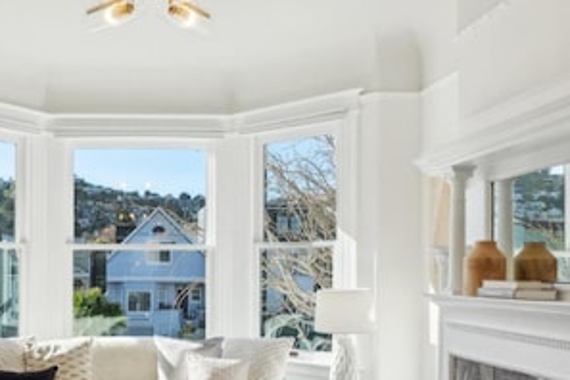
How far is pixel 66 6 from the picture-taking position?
402cm

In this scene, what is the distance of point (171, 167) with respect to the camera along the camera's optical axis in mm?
5178

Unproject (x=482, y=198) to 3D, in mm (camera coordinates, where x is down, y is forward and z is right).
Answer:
(58, 3444, 931)

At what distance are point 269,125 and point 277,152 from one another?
214 millimetres

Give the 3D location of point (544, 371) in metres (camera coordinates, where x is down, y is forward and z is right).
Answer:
(0.69, 2.62, 0.95)

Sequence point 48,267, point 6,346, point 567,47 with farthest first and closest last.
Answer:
1. point 48,267
2. point 6,346
3. point 567,47

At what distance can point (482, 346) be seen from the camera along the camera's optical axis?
302cm

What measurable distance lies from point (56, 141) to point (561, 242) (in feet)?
11.8

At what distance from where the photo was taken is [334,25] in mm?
4628

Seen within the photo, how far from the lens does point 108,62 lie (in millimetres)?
4980

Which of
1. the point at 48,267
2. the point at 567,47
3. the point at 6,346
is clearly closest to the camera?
the point at 567,47

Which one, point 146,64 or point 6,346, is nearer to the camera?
point 6,346

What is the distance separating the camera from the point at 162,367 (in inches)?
174

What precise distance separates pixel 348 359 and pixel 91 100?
275cm

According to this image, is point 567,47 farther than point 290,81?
No

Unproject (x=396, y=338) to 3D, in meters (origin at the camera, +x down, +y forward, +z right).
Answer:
(1.01, 4.54, 0.73)

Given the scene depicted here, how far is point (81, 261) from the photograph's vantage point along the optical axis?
4954mm

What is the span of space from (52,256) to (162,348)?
1.19 m

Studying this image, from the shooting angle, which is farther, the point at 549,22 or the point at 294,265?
the point at 294,265

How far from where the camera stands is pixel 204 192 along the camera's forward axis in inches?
205

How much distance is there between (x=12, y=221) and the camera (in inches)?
187

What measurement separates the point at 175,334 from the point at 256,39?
2.27 metres

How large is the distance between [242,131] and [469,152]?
2325mm
